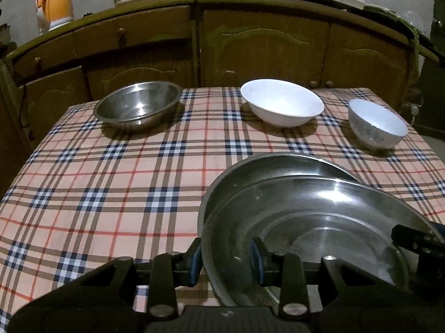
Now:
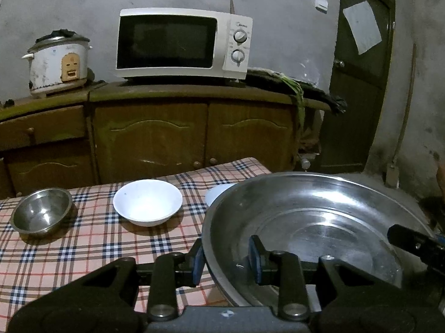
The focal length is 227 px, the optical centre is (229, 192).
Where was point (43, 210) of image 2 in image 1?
[140, 104]
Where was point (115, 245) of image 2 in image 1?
[242, 142]
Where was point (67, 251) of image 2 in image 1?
[173, 145]
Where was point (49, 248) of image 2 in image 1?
[145, 143]
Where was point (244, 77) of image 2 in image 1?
[361, 7]
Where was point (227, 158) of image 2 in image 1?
[343, 84]
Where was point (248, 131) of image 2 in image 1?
[367, 61]
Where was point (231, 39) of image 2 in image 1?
out of view
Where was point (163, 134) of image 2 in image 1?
[281, 46]
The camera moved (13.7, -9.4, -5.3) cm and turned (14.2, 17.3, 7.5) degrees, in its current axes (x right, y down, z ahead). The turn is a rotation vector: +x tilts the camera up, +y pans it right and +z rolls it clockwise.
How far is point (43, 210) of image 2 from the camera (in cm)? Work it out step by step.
Match in image 1: (140, 104)
Lens distortion: too large to triangulate
Depth by eye ≈ 41.8 cm
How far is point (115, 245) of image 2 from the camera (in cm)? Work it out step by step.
Match in image 1: (242, 142)
Lens distortion: too large to triangulate
Depth by eye ≈ 40.7 cm
